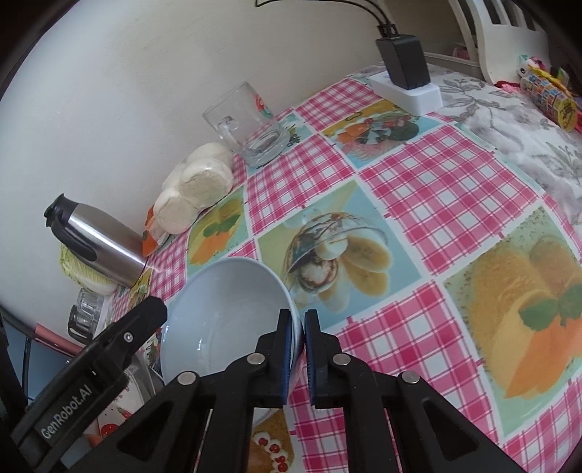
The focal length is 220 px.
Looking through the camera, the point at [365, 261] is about 156mm away.
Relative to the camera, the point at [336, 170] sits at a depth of 214mm.
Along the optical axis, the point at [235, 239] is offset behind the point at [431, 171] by 93mm.
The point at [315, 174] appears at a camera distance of 227mm.
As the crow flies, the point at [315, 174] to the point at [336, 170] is 25mm.
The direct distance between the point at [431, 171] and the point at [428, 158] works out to 19mm.
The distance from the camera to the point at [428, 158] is 163mm.
